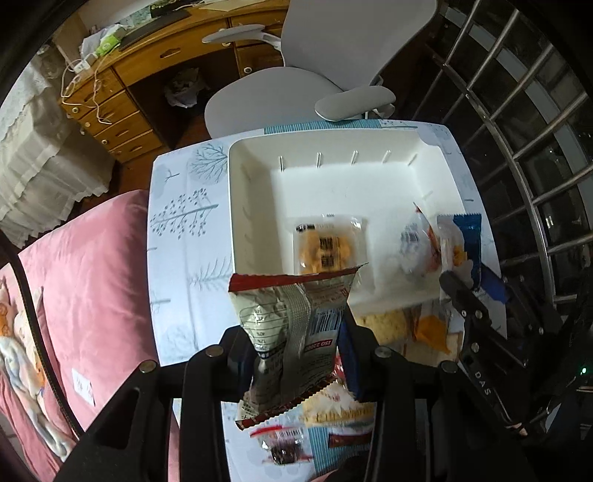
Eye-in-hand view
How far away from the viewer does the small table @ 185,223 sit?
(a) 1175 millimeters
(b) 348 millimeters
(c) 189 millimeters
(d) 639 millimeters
b
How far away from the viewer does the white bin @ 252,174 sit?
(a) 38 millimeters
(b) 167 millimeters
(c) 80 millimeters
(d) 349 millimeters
d
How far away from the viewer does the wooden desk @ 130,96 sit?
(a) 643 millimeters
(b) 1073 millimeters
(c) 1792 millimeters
a
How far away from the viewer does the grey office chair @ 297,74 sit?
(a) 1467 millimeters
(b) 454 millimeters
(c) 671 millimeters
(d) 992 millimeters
c
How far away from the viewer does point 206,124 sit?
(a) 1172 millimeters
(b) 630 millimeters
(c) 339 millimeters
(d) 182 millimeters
b
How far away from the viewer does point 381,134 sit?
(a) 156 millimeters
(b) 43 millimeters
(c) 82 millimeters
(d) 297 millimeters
d
